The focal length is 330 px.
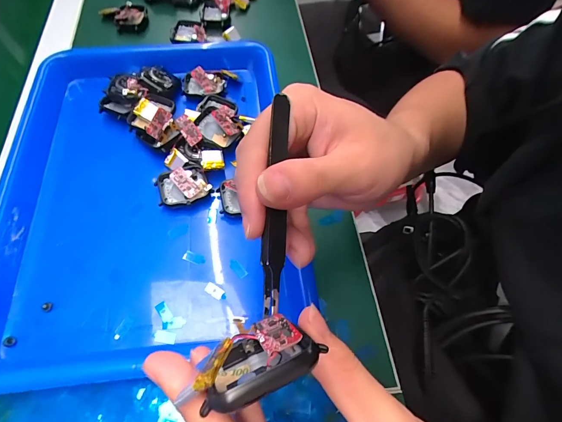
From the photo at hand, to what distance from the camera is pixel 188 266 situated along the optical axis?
263 millimetres

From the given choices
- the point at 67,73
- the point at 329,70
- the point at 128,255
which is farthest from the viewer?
the point at 329,70

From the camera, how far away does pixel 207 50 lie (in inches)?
14.69

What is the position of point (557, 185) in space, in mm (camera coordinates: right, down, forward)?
(203, -19, 258)

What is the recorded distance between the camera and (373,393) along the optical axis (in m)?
0.130

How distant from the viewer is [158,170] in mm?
303

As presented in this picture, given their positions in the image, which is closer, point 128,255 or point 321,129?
point 321,129

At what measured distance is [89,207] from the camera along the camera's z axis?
28.8 cm

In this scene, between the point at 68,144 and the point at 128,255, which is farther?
the point at 68,144

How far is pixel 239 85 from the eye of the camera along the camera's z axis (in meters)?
0.366

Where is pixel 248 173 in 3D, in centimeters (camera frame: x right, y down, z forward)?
(-1.7, -1.8, 15.8)

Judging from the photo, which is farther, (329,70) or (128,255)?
(329,70)

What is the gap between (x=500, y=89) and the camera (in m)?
0.289

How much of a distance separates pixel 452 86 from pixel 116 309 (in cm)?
35.5

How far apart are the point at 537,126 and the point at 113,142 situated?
367mm

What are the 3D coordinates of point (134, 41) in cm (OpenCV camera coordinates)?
(-19.6, -22.5, 42.4)

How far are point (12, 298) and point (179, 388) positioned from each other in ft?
0.690

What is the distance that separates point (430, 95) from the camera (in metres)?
0.311

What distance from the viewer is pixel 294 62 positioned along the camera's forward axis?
1.578ft

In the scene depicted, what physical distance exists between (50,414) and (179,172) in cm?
20.2

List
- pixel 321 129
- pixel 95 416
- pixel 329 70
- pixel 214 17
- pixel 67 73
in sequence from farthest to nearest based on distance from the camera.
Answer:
1. pixel 329 70
2. pixel 214 17
3. pixel 67 73
4. pixel 95 416
5. pixel 321 129

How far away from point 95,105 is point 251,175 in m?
0.264

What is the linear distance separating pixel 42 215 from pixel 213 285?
0.168 m
